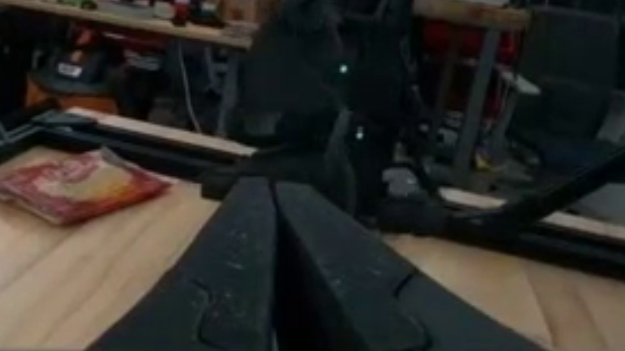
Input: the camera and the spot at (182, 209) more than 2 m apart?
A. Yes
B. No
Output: B
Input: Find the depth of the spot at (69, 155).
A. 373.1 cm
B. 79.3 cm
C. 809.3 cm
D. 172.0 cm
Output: B
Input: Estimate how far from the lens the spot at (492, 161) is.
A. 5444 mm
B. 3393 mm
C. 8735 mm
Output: B
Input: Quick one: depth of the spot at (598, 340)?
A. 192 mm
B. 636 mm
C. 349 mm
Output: B
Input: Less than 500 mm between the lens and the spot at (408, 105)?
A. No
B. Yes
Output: A
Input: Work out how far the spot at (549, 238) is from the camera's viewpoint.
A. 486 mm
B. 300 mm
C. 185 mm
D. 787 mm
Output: D
